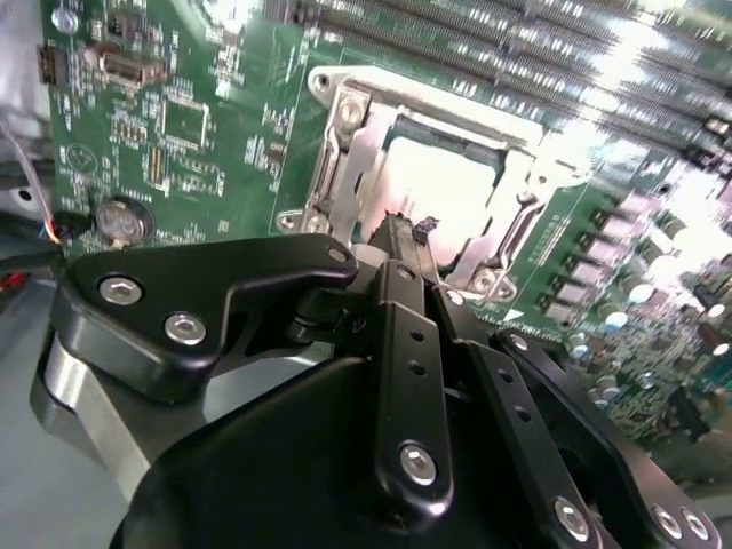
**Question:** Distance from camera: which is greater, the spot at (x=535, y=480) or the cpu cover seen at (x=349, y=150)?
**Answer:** I'd go with the cpu cover seen at (x=349, y=150).

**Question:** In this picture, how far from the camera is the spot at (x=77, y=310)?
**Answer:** Roughly 6.7 centimeters.

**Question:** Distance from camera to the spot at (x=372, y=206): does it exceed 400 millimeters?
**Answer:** No.

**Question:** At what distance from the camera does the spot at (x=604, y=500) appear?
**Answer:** It's about 8.7 centimeters away.

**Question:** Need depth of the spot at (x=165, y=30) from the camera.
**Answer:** The depth is 14.8 centimeters.

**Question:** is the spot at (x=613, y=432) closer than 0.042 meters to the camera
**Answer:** No.

